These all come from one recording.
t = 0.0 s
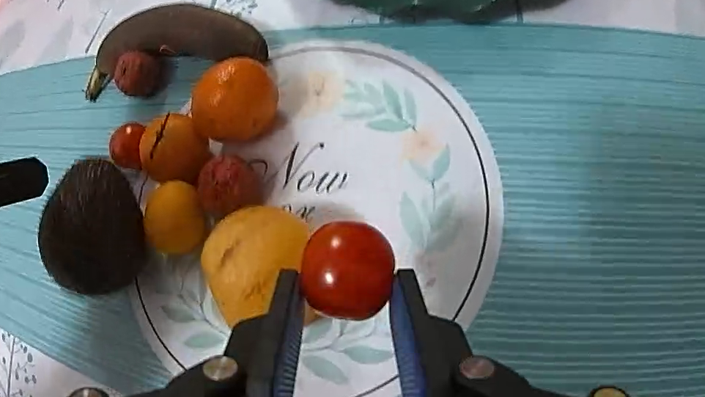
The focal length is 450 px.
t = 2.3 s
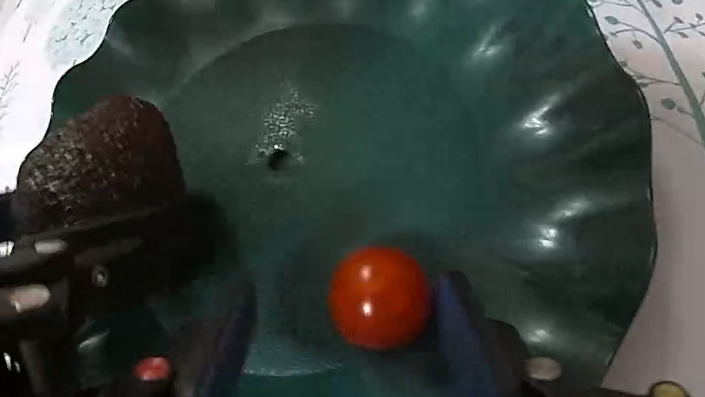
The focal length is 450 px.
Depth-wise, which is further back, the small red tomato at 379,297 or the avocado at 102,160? the avocado
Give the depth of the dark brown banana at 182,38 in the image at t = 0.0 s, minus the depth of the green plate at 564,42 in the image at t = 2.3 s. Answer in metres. 0.127 meters
